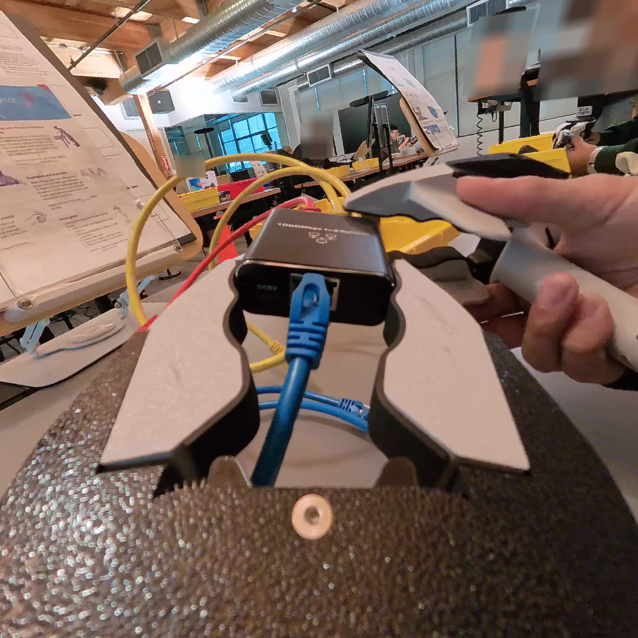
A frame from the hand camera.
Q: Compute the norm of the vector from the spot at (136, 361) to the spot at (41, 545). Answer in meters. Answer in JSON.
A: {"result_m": 0.037}
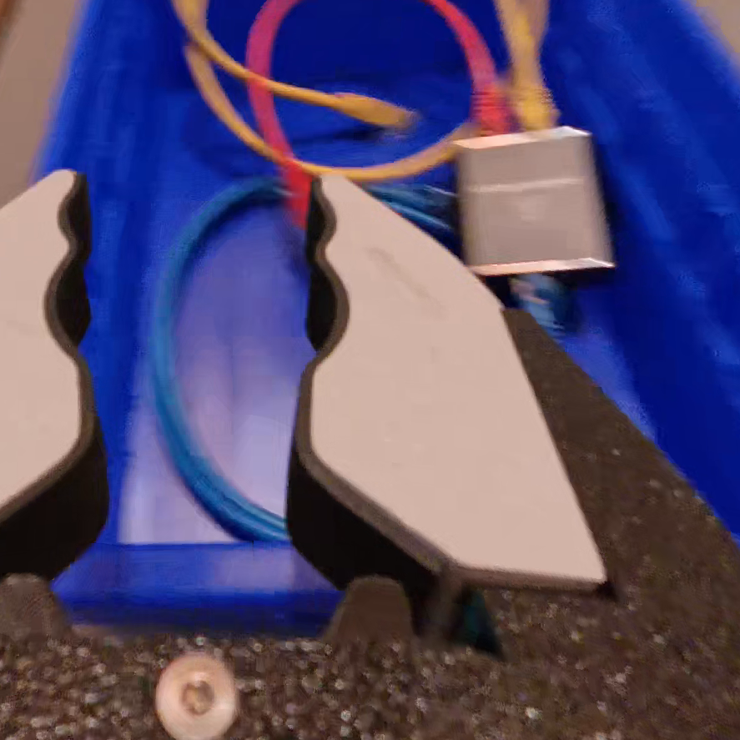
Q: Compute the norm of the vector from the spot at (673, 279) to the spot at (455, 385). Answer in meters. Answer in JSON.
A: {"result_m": 0.186}
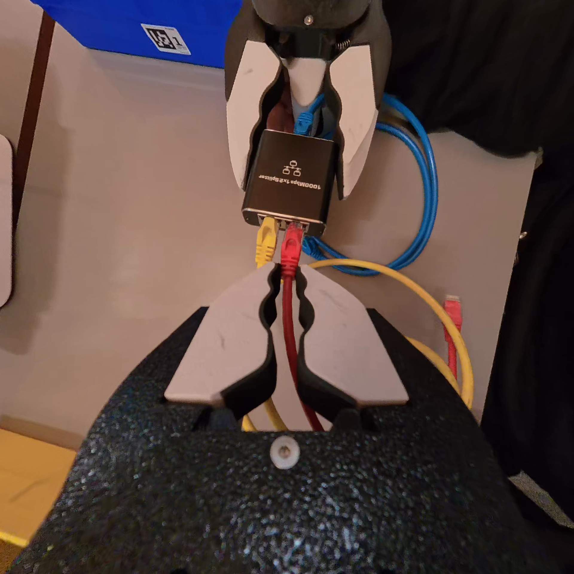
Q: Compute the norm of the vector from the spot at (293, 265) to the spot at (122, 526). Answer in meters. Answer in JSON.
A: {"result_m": 0.112}
